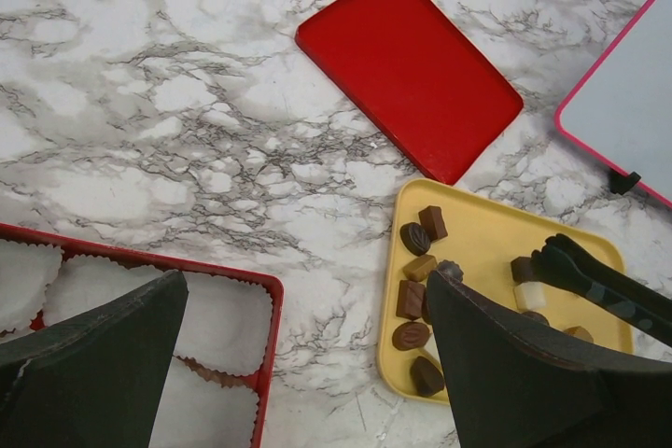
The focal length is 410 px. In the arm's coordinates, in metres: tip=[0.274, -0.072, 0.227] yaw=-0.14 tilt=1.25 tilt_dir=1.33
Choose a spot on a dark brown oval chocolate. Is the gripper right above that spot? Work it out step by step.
Dark brown oval chocolate: at (413, 333)
Where the gripper would land: (241, 338)
Gap right in the image ≈ 0.153 m
Gap up in the image ≈ 0.007 m
Image right, in the arm's axes = (cos(yaw), sin(yaw)) = (cos(-0.14), sin(-0.14)) = (0.990, -0.140)
Image up, in the arm's axes = (-sin(yaw), cos(yaw)) = (0.140, 0.990)
Move = gap right × image right + gap up × image up = 0.153 × (0.990, -0.140) + 0.007 × (0.140, 0.990) = (0.152, -0.014) m
Goal = tip + move = (0.274, -0.072) + (0.152, -0.014) = (0.426, -0.086) m
Length of the move = √(0.152² + (-0.014)²) = 0.153 m
Lined up (within 0.02 m)? 0.153 ≥ 0.02, so no
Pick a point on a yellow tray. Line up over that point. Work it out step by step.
Yellow tray: at (495, 232)
Where the gripper would land: (241, 338)
Gap right in the image ≈ 0.272 m
Gap up in the image ≈ 0.123 m
Image right, in the arm's axes = (cos(yaw), sin(yaw)) = (cos(-0.14), sin(-0.14)) = (0.990, -0.140)
Image up, in the arm's axes = (-sin(yaw), cos(yaw)) = (0.140, 0.990)
Move = gap right × image right + gap up × image up = 0.272 × (0.990, -0.140) + 0.123 × (0.140, 0.990) = (0.287, 0.084) m
Goal = tip + move = (0.274, -0.072) + (0.287, 0.084) = (0.561, 0.012) m
Length of the move = √(0.287² + 0.084²) = 0.299 m
Lined up before moving (within 0.02 m)? 0.299 ≥ 0.02, so no
